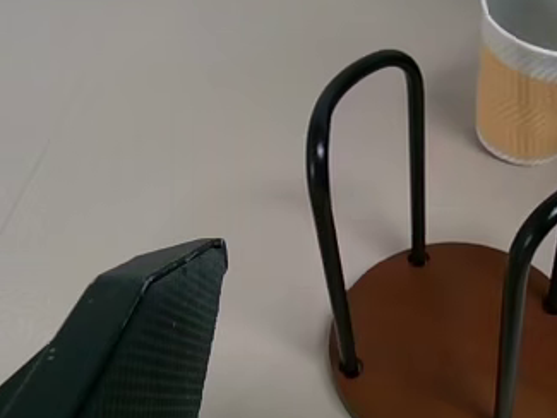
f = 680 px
- depth at the holder near <456, 352>: 27.1 centimetres
